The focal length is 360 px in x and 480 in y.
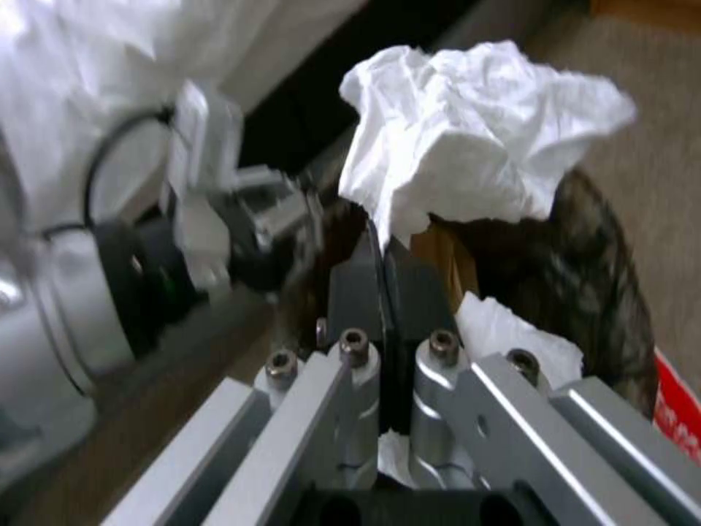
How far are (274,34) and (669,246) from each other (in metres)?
0.64

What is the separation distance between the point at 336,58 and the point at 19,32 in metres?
0.39

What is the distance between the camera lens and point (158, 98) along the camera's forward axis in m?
0.42

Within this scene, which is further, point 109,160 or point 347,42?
point 347,42

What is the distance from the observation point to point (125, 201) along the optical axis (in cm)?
44.5

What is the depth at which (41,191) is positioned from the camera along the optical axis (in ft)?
1.30

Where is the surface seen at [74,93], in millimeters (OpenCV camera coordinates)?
(-305, -138, 386)

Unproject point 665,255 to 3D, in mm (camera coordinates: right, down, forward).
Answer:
(488, -7, 547)

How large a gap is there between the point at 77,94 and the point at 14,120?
67mm

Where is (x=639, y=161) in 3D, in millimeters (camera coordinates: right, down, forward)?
(517, -135, 634)

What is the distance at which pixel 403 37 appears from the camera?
631 millimetres

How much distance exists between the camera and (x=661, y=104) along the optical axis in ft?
2.20

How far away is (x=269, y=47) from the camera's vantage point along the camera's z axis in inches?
18.31

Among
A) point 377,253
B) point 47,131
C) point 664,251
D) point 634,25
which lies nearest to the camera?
point 377,253

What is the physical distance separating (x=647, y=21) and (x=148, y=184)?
100.2 centimetres

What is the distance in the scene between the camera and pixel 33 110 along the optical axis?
38.0 cm

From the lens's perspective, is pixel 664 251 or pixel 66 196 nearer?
pixel 66 196

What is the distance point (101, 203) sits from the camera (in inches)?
17.05

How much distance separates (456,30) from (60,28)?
2.062 feet

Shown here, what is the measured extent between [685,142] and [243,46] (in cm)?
74.2

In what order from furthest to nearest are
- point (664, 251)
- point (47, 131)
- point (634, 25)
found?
1. point (634, 25)
2. point (664, 251)
3. point (47, 131)

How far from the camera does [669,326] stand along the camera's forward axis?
501 mm
